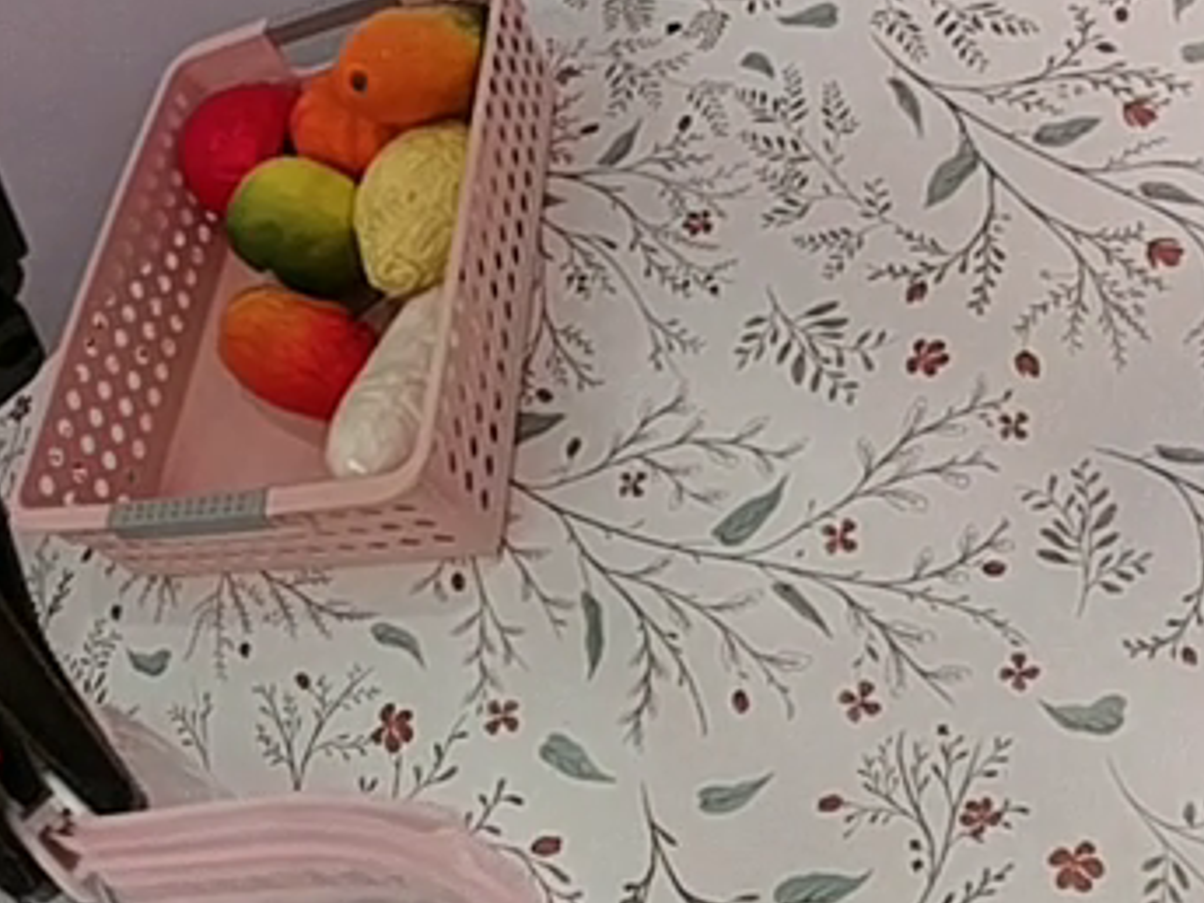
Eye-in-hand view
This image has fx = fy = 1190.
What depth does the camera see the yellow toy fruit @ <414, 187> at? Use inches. 19.9 inches
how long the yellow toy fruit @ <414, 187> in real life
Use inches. 3.0 inches
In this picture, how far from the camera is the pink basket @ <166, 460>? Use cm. 57.7 centimeters
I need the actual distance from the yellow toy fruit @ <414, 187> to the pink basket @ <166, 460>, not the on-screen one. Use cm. 19.1 centimeters
